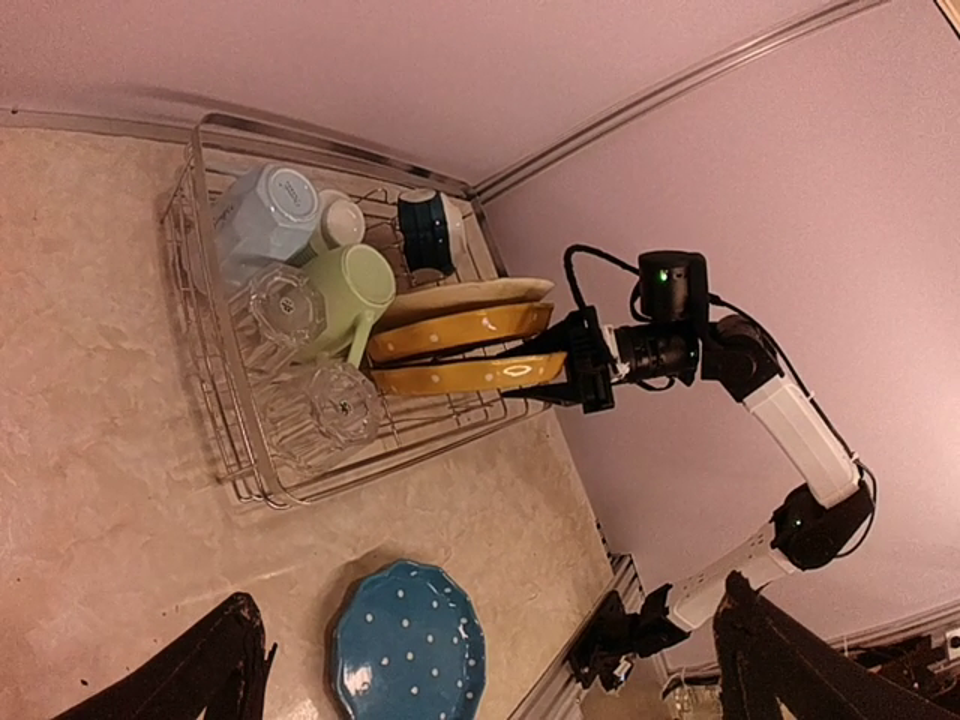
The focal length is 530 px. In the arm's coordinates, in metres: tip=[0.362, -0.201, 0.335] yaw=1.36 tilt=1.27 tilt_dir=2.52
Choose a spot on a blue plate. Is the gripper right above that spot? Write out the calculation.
Blue plate: at (408, 636)
Spot straight below the gripper: (104, 619)
Gap right in the picture ≈ 0.281 m
Gap up in the picture ≈ 0.035 m (as if seen from straight overhead; perspective puts the point's pixel below the landing spot)
Picture right, in the arm's axes = (cos(yaw), sin(yaw)) = (cos(1.36), sin(1.36)) = (0.209, 0.978)
Picture up, in the arm's axes = (-sin(yaw), cos(yaw)) = (-0.978, 0.209)
Move = gap right * picture right + gap up * picture up = 0.281 * (0.209, 0.978) + 0.035 * (-0.978, 0.209) = (0.024, 0.282) m
Goal = tip + move = (0.362, -0.201) + (0.024, 0.282) = (0.386, 0.081) m
Length of the move = sqrt(0.024^2 + 0.282^2) = 0.283 m
Lined up (within 0.02 m)? 0.283 >= 0.02, so no
